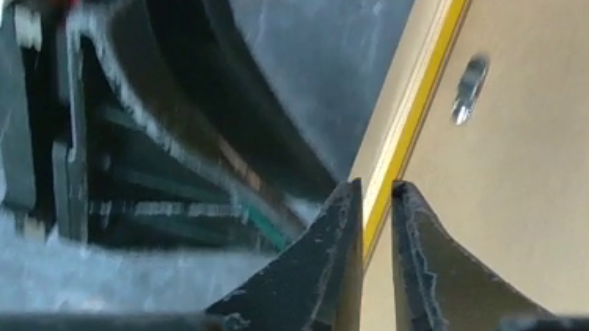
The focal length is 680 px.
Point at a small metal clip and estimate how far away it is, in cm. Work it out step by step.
Location: (476, 69)
Opposite edges: (457, 125), (480, 55)
Size in the image = √((480 − 457)² + (125 − 55)²) = 74 px
Real size ≈ 2.5 cm
Distance = focal length × real size / size in the image = 680 × 2.5 / 74 = 23.0 cm
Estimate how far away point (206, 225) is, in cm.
23.6
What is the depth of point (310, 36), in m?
0.297
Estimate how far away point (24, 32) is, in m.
0.169
